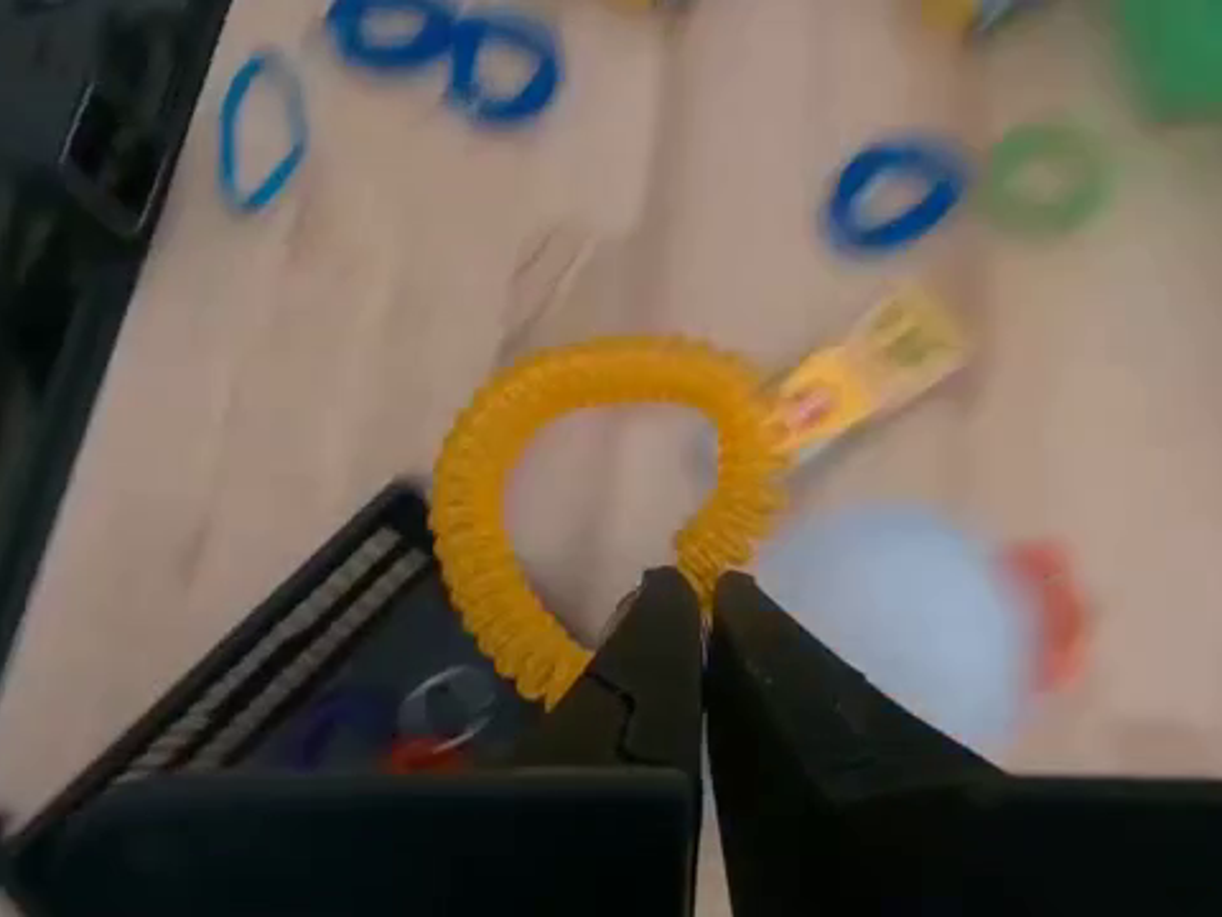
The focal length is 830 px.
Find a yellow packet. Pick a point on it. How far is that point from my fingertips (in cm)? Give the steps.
Where the fingertips would meet: pixel (711, 603), depth ~ 10.9 cm
Yellow packet: pixel (859, 378), depth ~ 29.5 cm
Ahead = object depth - fingertip depth = 29.5 - 10.9 = 18.6 cm
Right of the fingertips ~ 7.1 cm
Down from the fingertips ~ -4.8 cm
Distance = sqrt(ahead**2 + right**2 + down**2) = sqrt(18.6**2 + 7.1**2 + (-4.8)**2) = 20.5 cm
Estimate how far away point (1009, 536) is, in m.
0.30
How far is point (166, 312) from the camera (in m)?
0.33
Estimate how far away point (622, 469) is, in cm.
30.6
